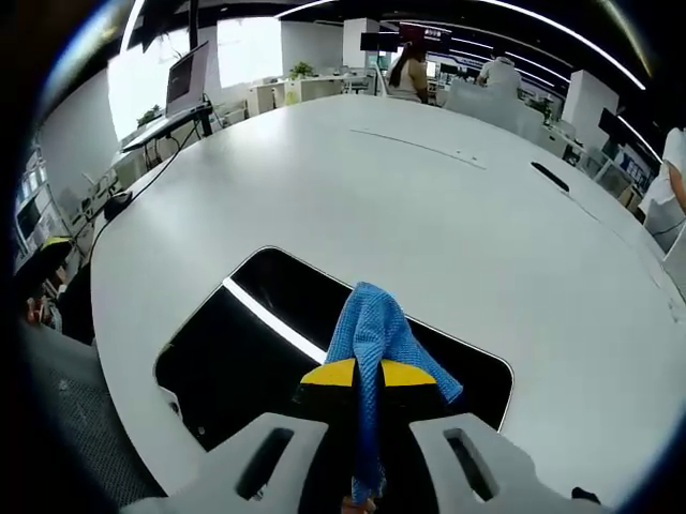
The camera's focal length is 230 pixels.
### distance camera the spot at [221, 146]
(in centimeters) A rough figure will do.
43 cm from the camera.

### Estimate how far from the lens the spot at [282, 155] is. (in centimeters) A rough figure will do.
I'd say 35 cm.

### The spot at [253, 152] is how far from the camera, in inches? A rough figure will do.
15 in or so.

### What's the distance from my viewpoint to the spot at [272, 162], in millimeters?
329 mm or so.

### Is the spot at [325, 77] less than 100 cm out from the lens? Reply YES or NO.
NO

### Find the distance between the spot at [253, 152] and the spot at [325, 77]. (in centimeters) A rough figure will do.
Roughly 412 cm.

